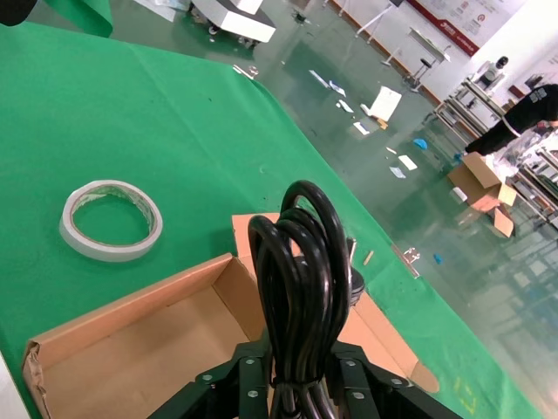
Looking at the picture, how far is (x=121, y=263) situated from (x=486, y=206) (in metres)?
4.13

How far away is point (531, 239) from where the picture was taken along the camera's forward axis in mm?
4725

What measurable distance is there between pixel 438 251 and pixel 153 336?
2828 mm

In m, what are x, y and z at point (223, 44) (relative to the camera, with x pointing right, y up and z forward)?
(-0.466, 1.362, 2.764)

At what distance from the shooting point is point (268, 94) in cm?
75.6

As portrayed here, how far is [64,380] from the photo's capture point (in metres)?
0.24

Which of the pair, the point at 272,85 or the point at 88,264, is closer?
the point at 88,264

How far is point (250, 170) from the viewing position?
53.8 centimetres

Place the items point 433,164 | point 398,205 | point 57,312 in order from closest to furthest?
point 57,312, point 398,205, point 433,164

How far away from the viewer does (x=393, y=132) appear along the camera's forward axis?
13.293 feet

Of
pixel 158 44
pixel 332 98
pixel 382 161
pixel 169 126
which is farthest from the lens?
pixel 332 98

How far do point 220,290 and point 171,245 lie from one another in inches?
2.79

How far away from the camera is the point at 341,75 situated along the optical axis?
4241 millimetres

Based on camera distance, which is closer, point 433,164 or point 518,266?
point 518,266

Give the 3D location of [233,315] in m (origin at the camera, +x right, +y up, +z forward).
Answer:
(-0.049, -0.106, 0.349)

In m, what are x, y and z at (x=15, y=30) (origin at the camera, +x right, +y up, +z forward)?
(-0.342, 0.234, 0.436)

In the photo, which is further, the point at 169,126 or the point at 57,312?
the point at 169,126

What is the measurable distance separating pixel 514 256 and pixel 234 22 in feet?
12.55

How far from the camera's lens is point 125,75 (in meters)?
0.51

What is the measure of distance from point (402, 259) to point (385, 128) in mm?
3598

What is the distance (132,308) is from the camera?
259 millimetres

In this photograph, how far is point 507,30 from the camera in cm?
584.1

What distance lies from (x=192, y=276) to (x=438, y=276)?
8.421ft
